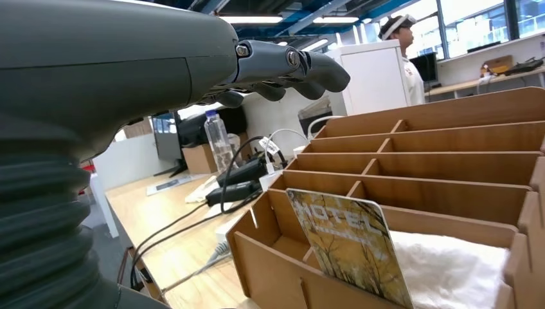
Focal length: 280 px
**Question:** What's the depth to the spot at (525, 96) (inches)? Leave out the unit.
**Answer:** 7.1

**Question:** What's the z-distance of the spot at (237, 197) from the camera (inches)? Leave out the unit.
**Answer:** 26.0

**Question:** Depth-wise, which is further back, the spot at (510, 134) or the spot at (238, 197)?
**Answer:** spot at (238, 197)

